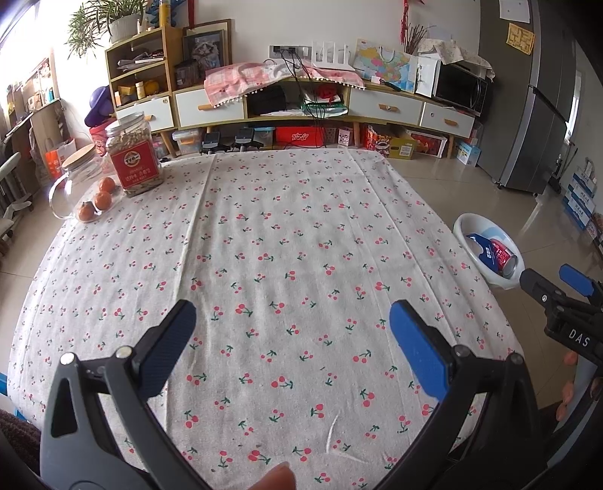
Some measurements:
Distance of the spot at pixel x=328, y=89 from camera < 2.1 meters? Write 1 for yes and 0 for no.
1
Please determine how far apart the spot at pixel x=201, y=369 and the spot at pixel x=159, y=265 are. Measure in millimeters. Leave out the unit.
148
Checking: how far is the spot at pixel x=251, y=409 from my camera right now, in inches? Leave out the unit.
6.2
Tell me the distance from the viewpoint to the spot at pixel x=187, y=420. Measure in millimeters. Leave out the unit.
140
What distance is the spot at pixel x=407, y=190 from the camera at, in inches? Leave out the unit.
16.2
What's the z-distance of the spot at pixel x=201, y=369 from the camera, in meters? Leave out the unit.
0.180
